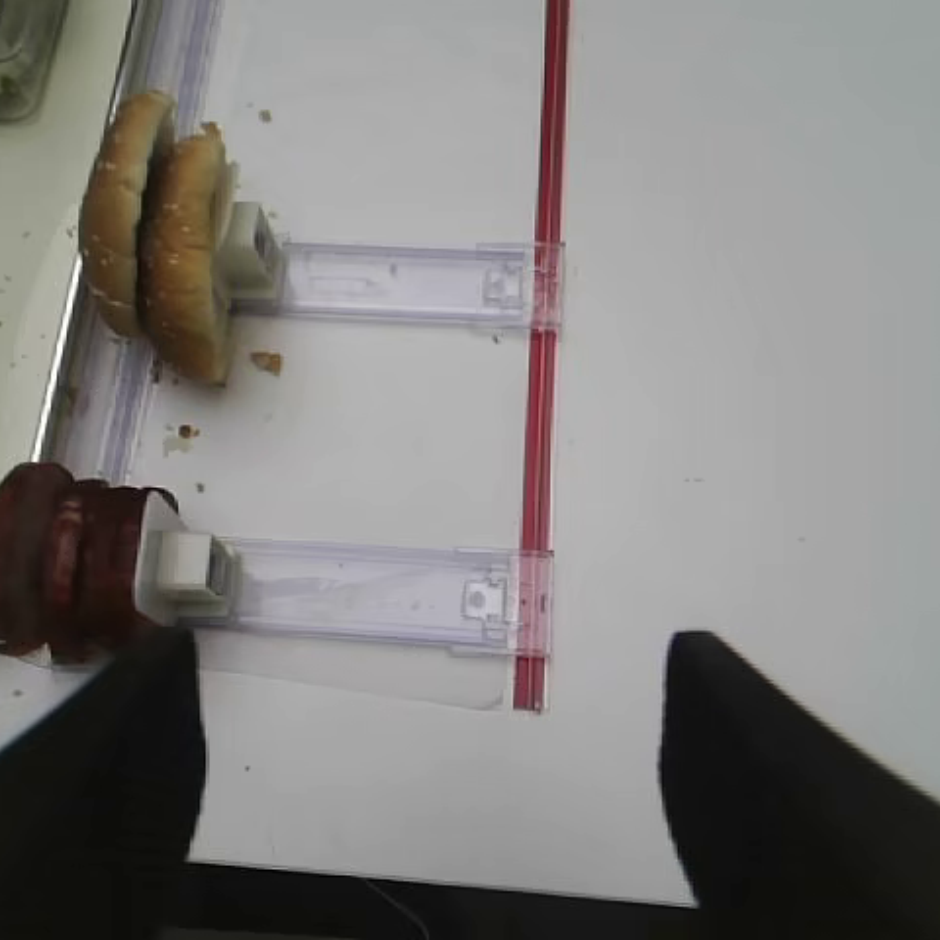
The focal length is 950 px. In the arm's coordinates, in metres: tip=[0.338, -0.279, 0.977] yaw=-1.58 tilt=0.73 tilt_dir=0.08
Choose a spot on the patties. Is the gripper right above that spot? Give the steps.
Patties: at (57, 559)
Going straight down, the gripper lands at: (482, 758)
Error right in the picture ≈ -0.130 m
Error up in the picture ≈ 0.058 m
Picture right, in the arm's axes = (cos(yaw), sin(yaw)) = (cos(-1.58), sin(-1.58)) = (-0.009, -1.000)
Picture up, in the arm's axes = (-sin(yaw), cos(yaw)) = (1.000, -0.009)
Move = error right · picture right + error up · picture up = -0.130 · (-0.009, -1.000) + 0.058 · (1.000, -0.009) = (0.059, 0.129) m
Target = tip + move = (0.338, -0.279) + (0.059, 0.129) = (0.397, -0.150) m
Distance to move = √(0.059² + 0.129²) = 0.142 m
Lined up (within 0.02 m)? 0.142 ≥ 0.02, so no
